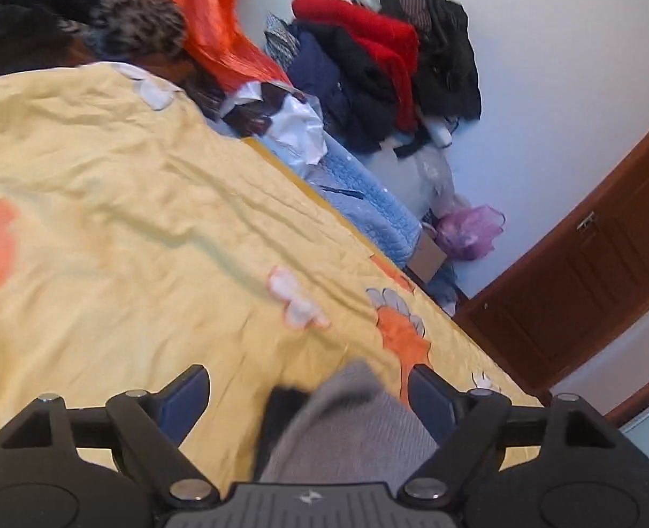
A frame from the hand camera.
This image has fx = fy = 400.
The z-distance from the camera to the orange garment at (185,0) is 508 mm.
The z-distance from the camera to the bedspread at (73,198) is 235 mm.
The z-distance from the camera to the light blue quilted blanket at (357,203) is 633 mm.
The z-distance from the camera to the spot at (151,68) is 443 mm.
